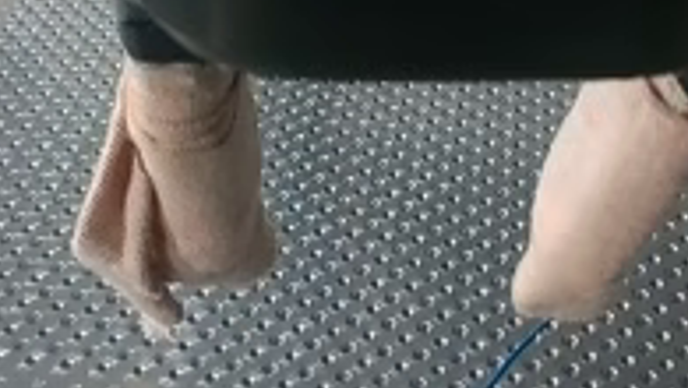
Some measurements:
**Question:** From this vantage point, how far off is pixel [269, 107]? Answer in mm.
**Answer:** 766

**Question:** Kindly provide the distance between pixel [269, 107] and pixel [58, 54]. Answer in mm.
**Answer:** 184

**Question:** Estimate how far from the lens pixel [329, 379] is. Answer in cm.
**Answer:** 58.5

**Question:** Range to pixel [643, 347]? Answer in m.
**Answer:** 0.599

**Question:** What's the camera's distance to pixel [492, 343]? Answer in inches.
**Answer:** 23.7

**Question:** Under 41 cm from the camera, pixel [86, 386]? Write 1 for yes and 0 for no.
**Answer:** 0

